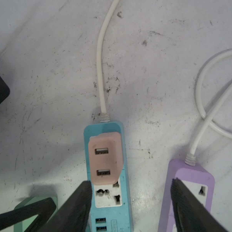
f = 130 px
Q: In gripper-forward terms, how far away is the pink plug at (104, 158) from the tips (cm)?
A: 2.7 cm along the approach axis.
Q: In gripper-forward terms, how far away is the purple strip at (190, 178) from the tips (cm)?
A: 4.6 cm along the approach axis.
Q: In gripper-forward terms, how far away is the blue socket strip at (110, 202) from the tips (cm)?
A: 3.7 cm along the approach axis.
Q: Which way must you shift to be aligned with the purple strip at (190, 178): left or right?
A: For the purple strip at (190, 178), it's right.
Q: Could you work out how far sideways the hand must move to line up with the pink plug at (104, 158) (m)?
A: Something like 0.021 m to the left.
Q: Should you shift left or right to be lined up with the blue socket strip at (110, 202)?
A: Left, no doubt.
